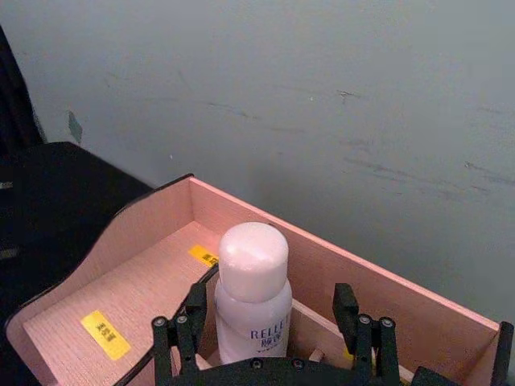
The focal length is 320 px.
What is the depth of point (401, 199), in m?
0.284
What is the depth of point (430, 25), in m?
0.215
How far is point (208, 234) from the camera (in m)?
0.329
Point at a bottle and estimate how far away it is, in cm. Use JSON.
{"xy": [253, 291], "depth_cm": 15.3}
